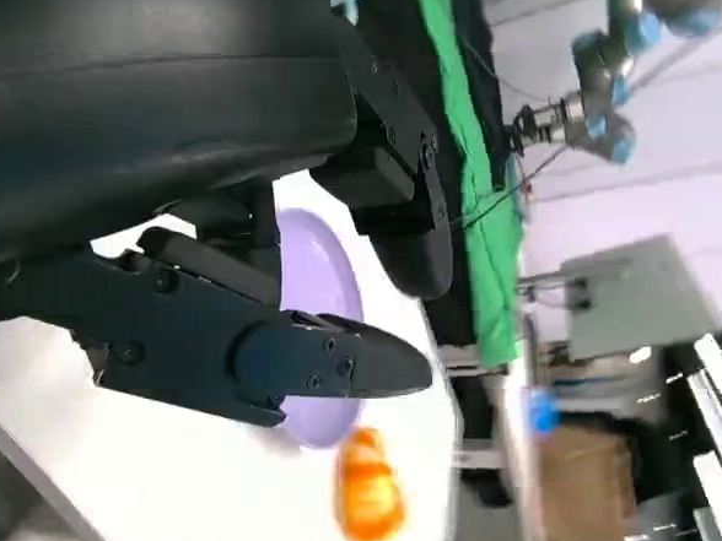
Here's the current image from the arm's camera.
How much farther from the camera is the spot at (377,44) than the spot at (136,414)? [inches] -> 21.1
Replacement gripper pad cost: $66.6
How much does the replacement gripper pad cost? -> $66.6
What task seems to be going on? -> A robot gripper seems to be handling or moving items on a white table.
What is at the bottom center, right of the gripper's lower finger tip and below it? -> A shiny orange object
How much deeper does the spot at (472,1) sit in the image than the spot at (317,259)? [inches] -> 24.7
Please tell me the depth of the spot at (587,101) as seen from the camera. [inches] -> 45.3
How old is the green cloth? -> I can't tell the green cloth's age from a photo.
Measured from the camera, is the spot at (593,324) farther than the plate near (322,282)? Return a boolean. -> true
